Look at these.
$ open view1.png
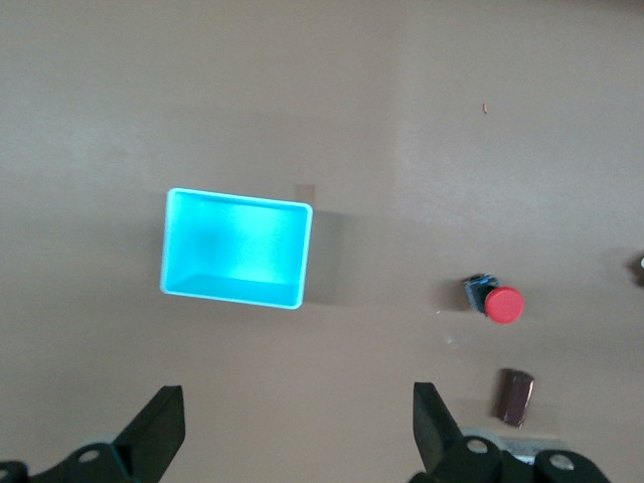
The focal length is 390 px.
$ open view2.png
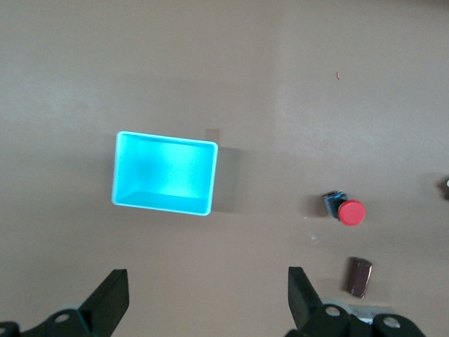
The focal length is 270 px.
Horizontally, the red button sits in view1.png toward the right.
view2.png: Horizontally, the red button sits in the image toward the right.
